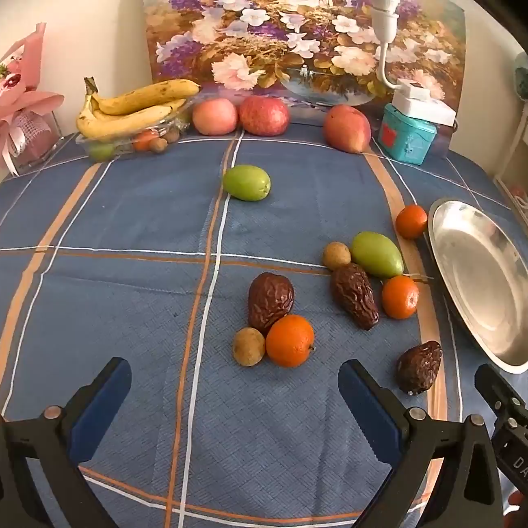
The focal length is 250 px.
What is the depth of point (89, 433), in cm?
6.1
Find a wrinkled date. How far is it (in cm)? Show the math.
Location: (270, 299)
Edges: (250, 327), (285, 277)
Size in pixels = √((285 - 250)² + (327 - 277)²) = 61 px
True size ≈ 4.3 cm
Depth = focal length · true size / size in pixels = 250 · 4.3 / 61 = 17.6 cm
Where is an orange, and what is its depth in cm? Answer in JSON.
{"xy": [289, 340], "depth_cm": 15.1}
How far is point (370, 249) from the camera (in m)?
0.183
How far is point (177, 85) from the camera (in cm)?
26.6
